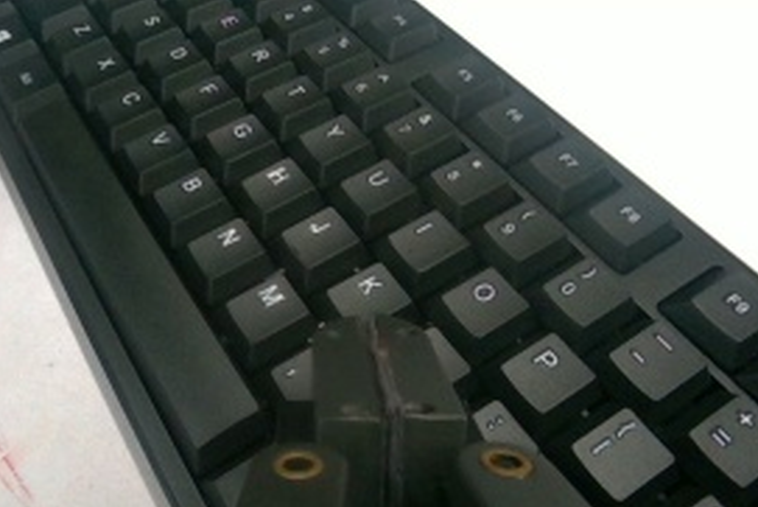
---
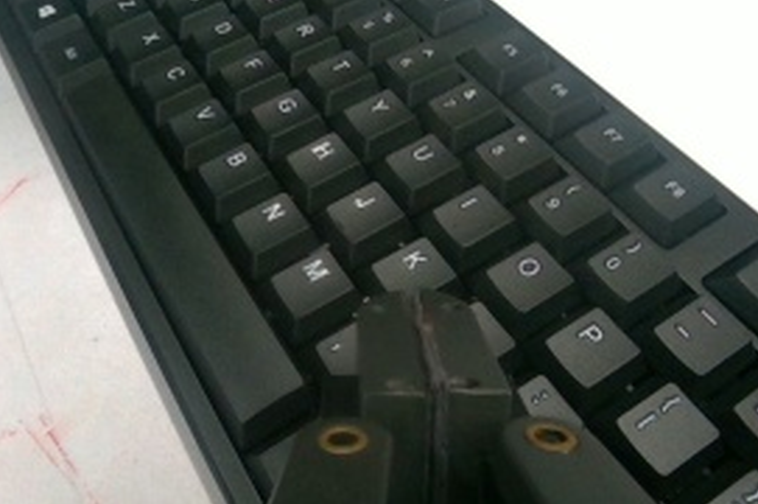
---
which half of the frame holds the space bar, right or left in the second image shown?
left
